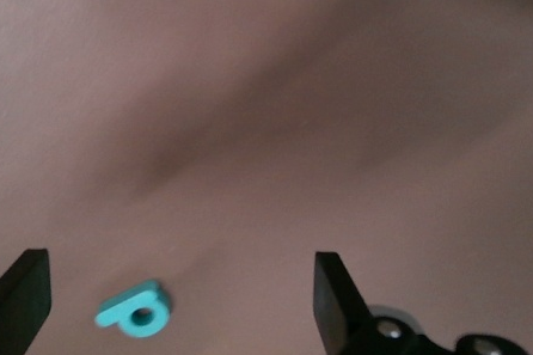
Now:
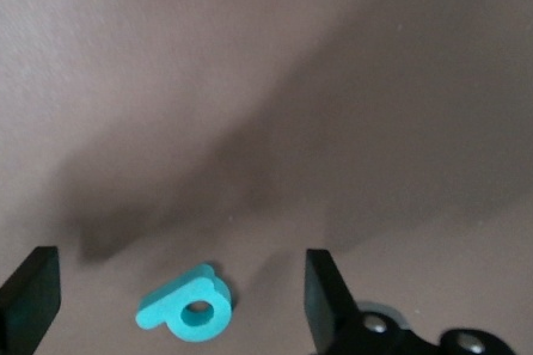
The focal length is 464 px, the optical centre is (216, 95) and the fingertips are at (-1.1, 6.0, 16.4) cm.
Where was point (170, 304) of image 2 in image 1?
[122, 309]
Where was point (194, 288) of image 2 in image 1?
[141, 298]
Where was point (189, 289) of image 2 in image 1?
[137, 299]
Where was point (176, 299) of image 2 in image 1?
[127, 306]
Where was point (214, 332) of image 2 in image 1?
[154, 330]
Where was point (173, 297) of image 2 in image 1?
[125, 304]
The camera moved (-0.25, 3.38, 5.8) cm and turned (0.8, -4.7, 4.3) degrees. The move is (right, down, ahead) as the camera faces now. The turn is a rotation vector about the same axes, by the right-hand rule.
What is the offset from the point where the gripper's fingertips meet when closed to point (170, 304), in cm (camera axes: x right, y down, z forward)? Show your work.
Same point in image 1: (122, 309)
Lens distortion: small, but the point shifts too little to triangulate reliably
Depth by eye ≈ 16.3 cm
Right of the camera = (x - centre x) × depth / focal length = (170 - 216) × 16.3 / 464 = -1.6 cm
Down from the camera = (y - centre y) × depth / focal length = (304 - 95) × 16.3 / 464 = 7.3 cm
Offset = (right, down, depth) - fingertips = (-1.6, 7.3, 16.3) - (-1.1, 6.0, 16.4) = (-0.5, 1.3, -0.1) cm
Between the fingers? maybe
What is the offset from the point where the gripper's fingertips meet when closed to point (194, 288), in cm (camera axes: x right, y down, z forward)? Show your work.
Same point in image 1: (141, 298)
Lens distortion: small
With the camera's turn undone = (141, 298) rotated by (-0.8, 4.7, -4.3) degrees = (195, 308)
Shift in y = 308 - 288 = 20 px
Pixels from centre = 308 - 95 = 213 px
Depth = (focal length × move down - pixels from centre × move ahead) / shift = (464 × 3.38 - 213 × 5.8) / 20 = (1568.32 - 1235.4) / 20 = 332.92 / 20 = 16.6 cm
Right of the camera = (x - centre x) × depth / focal length = (194 - 216) × 16.6 / 464 = -0.8 cm
Down from the camera = (y - centre y) × depth / focal length = (288 - 95) × 16.6 / 464 = 6.9 cm
Offset = (right, down, depth) - fingertips = (-0.8, 6.9, 16.6) - (-1.1, 6.0, 16.4) = (0.3, 0.9, 0.2) cm
Between the fingers? yes
